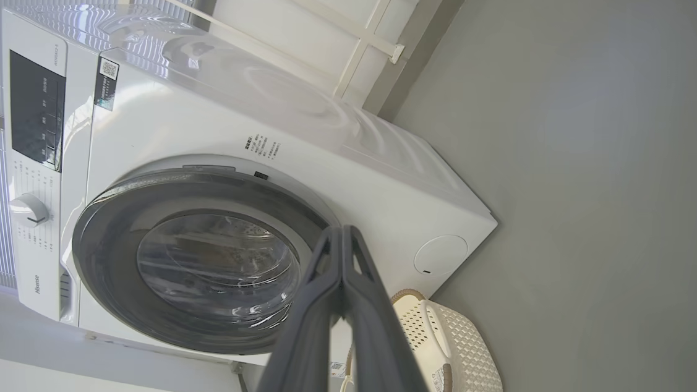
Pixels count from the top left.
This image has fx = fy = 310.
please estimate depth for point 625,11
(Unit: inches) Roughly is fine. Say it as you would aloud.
eighteen inches
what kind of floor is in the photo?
a plain, smooth grey floor
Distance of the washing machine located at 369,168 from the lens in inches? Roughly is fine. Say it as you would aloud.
seventeen inches
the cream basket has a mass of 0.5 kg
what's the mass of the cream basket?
0.5 kg
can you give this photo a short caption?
gripper in front of a white washing machine
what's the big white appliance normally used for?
it's used for washing clothes and other laundry.
